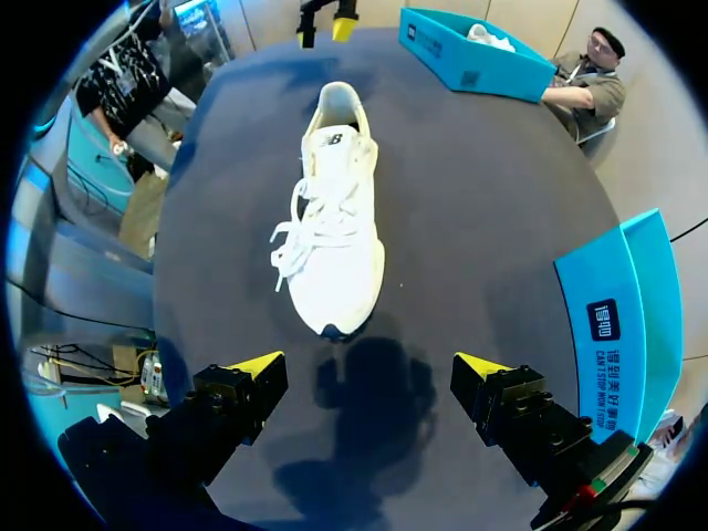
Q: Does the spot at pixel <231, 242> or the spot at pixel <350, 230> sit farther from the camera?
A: the spot at pixel <231, 242>
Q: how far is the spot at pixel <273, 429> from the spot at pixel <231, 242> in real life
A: 25.9 cm
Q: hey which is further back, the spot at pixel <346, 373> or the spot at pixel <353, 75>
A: the spot at pixel <353, 75>
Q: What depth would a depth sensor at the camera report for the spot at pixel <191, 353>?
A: 24.7 cm
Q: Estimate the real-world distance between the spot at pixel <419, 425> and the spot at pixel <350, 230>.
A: 23.3 cm
